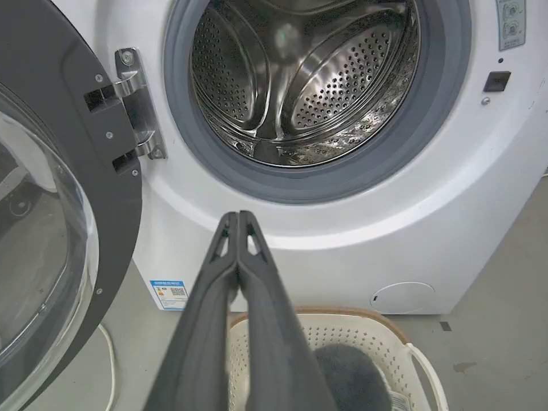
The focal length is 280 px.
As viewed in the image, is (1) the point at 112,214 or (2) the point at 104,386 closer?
(1) the point at 112,214

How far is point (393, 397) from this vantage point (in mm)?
435

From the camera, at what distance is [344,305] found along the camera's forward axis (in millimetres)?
578

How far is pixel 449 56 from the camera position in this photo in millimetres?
307

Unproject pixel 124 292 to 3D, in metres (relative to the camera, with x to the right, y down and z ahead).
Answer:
(-0.382, 0.224, 0.671)

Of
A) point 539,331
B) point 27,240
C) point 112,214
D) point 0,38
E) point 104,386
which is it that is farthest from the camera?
point 539,331

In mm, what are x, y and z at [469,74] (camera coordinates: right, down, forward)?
(215, -145, 324)

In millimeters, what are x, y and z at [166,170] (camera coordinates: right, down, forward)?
(-159, -51, 393)

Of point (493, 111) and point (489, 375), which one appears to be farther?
point (489, 375)

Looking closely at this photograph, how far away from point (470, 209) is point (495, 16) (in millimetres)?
241

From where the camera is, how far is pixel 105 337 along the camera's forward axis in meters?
0.586

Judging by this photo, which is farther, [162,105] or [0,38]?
[162,105]

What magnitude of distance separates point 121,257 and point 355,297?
0.428 metres

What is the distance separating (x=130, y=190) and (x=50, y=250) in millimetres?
107

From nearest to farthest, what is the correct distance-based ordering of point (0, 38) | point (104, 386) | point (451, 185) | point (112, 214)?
point (0, 38) < point (112, 214) < point (451, 185) < point (104, 386)

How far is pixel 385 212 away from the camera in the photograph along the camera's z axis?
1.459ft

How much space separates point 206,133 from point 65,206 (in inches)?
7.67

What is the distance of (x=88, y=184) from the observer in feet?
0.889

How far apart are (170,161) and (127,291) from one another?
46.3cm

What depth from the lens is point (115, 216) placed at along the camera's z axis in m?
0.313

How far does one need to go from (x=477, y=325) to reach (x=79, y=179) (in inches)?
29.98

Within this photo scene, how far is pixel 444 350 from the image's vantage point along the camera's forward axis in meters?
0.580

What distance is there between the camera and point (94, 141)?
0.265 m
